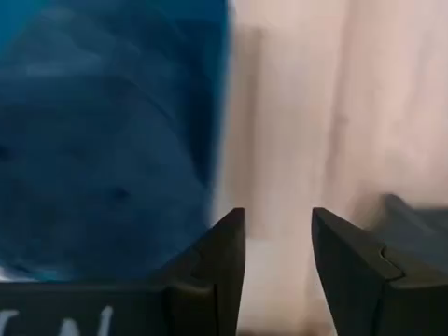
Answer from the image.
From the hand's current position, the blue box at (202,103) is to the left.
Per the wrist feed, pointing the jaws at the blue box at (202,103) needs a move up.
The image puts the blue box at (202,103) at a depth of 24.0 cm.
